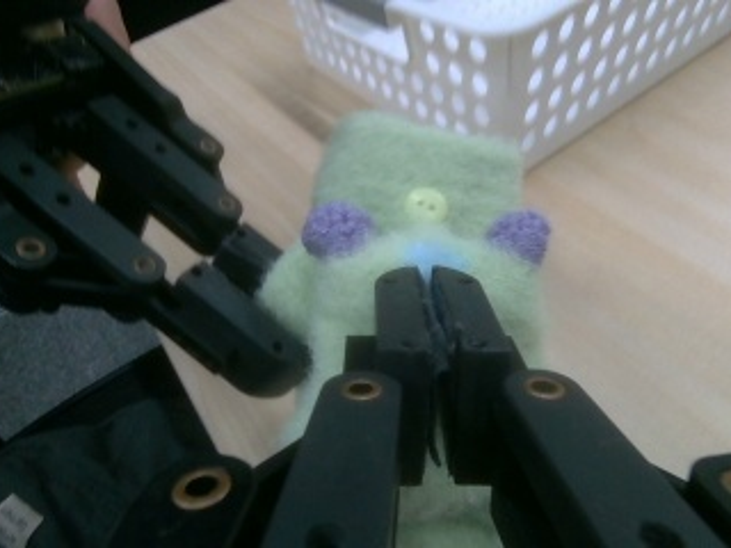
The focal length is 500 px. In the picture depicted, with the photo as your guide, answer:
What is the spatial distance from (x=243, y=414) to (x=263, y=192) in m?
0.129

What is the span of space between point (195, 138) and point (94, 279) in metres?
0.056

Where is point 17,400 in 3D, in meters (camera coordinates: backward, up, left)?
(-1.025, -0.260, 0.713)

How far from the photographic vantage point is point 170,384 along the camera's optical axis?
15.67 inches

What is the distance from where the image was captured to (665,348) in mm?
176

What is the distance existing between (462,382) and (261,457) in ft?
0.417

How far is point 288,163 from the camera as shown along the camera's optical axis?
28.7cm

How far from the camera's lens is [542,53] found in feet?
0.632

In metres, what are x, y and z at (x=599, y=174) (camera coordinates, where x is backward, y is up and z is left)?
(-0.236, 0.048, -0.113)

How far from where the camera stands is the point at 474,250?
0.113 m

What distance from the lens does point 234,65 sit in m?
0.377

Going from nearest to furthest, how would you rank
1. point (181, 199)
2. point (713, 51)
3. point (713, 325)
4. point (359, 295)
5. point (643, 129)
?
point (359, 295) → point (181, 199) → point (713, 325) → point (643, 129) → point (713, 51)

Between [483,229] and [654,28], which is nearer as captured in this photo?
[483,229]

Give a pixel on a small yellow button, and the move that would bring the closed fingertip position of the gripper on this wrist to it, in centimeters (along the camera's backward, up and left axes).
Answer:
[423,204], offset (-0.8, 2.3, -0.3)

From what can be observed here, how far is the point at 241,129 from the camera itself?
320mm

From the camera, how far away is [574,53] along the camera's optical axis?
0.205 m

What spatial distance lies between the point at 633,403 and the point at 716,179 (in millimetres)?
123

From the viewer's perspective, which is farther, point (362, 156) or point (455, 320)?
point (362, 156)
